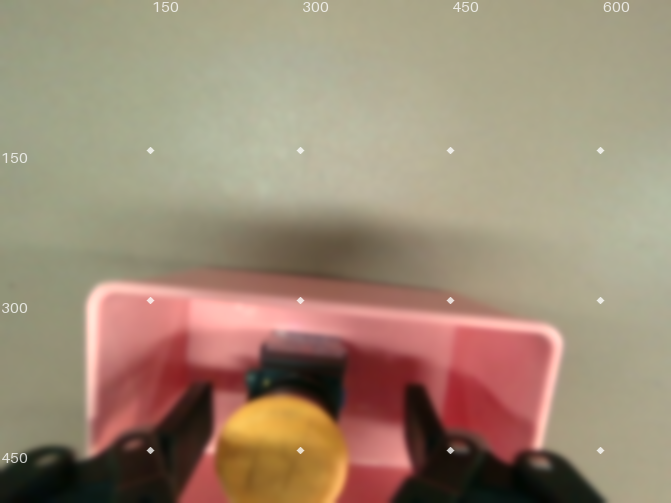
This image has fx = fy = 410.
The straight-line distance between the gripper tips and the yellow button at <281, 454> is 5.3 cm.
